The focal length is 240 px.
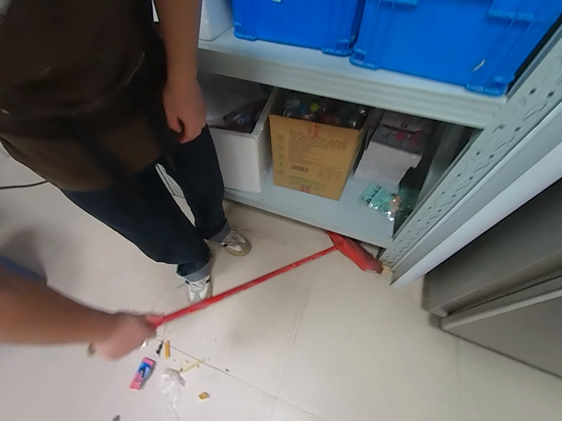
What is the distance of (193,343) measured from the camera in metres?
0.965

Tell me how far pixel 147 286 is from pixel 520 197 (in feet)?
5.085

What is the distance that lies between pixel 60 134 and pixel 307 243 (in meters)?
1.002

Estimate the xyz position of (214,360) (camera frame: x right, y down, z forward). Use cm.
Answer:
(-25.6, 58.0, 92.7)

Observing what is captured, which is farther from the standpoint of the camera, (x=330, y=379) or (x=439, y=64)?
(x=330, y=379)

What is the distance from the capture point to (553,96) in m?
0.436

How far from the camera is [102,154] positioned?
18.92 inches

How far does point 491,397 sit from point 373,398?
1.255ft

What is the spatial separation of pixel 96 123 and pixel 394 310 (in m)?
1.184

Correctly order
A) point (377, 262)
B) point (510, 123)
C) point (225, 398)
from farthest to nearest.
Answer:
1. point (377, 262)
2. point (225, 398)
3. point (510, 123)

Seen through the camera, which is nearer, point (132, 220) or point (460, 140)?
point (132, 220)

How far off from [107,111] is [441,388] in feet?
4.218

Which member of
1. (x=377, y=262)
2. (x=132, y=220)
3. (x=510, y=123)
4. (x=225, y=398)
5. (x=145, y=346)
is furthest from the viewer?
(x=377, y=262)

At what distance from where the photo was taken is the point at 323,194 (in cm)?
109.9

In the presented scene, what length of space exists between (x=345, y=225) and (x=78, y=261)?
129.8 centimetres

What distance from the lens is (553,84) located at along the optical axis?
42.1cm

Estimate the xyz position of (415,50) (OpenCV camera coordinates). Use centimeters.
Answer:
(27.6, -32.9, 49.1)

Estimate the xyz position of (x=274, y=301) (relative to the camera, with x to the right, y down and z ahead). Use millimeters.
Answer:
(-27, 404, 1060)

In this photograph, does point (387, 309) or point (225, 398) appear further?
point (387, 309)

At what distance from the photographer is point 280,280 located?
110.9 cm

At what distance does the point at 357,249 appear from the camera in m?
1.135

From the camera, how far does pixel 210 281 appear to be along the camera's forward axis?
1.066m

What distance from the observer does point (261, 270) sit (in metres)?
1.107
